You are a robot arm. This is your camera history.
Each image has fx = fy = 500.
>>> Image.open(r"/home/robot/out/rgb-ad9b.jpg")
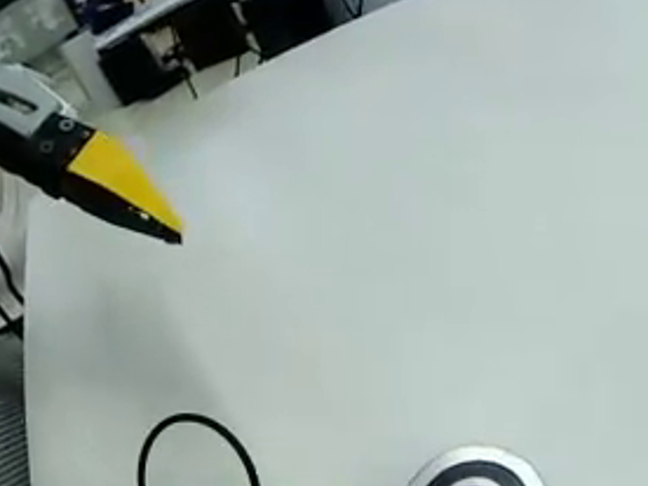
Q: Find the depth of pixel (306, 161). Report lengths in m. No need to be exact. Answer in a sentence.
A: Seen from the camera, pixel (306, 161) lies at a depth of 0.3 metres.
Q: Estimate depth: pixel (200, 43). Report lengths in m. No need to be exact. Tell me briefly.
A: Pixel (200, 43) is at a depth of 3.1 metres.
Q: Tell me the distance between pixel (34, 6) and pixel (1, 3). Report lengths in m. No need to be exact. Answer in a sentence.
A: The segment joining pixel (34, 6) and pixel (1, 3) has a length of 0.3 metres.
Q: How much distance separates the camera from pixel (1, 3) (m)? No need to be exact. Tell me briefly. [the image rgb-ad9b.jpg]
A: Pixel (1, 3) appears at a camera distance of 3.5 metres.
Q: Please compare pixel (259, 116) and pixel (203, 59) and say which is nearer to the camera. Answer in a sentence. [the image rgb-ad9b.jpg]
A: Between pixel (259, 116) and pixel (203, 59), the lens is nearest to pixel (259, 116).
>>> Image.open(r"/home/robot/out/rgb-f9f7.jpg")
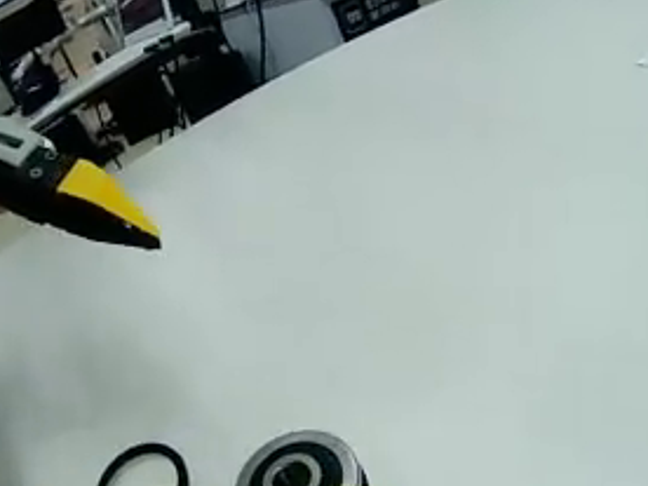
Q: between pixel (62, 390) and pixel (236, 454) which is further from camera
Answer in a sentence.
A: Of pixel (62, 390) and pixel (236, 454), the more remote from the camera is pixel (62, 390).
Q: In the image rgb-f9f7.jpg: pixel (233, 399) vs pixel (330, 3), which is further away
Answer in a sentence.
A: Ranking pixel (233, 399) and pixel (330, 3) by depth, the farther comes out as pixel (330, 3).
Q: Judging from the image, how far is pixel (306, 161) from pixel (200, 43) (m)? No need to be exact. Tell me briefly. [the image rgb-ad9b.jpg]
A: Between pixel (306, 161) and pixel (200, 43), the distance is 3.1 metres.
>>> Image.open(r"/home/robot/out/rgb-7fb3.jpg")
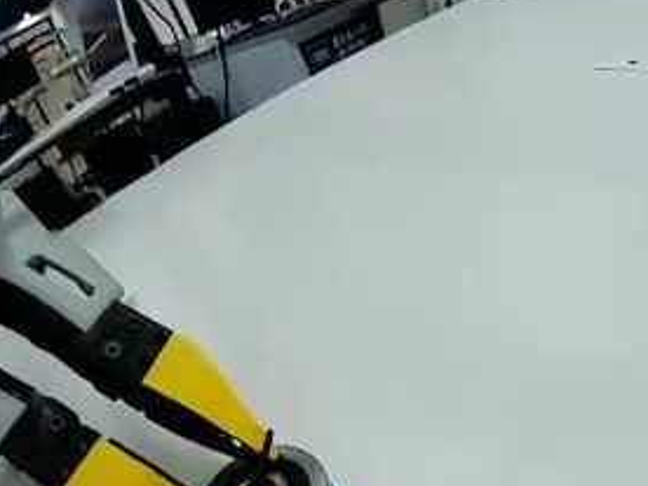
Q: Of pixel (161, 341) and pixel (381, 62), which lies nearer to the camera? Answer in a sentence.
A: Of pixel (161, 341) and pixel (381, 62), the camera is closer to pixel (161, 341).
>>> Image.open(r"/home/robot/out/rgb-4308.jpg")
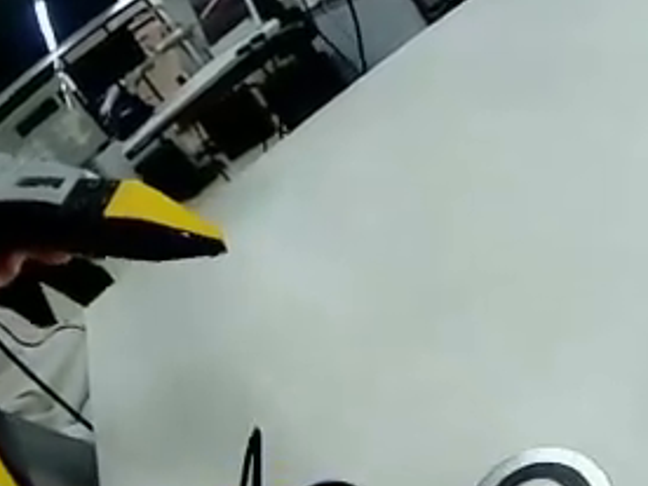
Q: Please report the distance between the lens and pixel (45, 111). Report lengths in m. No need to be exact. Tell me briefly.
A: The scene depth at pixel (45, 111) is 4.2 metres.
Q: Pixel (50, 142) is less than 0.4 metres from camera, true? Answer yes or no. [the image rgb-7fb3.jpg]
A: No.
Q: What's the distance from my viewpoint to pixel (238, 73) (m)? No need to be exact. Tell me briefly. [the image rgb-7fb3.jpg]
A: From the lens, pixel (238, 73) is about 2.2 metres away.
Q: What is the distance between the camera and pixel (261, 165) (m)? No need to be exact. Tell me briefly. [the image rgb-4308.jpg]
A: From the lens, pixel (261, 165) is about 0.6 metres away.
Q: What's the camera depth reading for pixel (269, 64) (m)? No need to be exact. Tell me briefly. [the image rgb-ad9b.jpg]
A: The camera is separated from pixel (269, 64) by 0.5 metres.
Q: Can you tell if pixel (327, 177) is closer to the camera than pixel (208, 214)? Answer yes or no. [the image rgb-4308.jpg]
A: Yes.
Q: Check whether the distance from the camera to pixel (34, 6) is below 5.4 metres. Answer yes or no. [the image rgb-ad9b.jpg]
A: Yes.
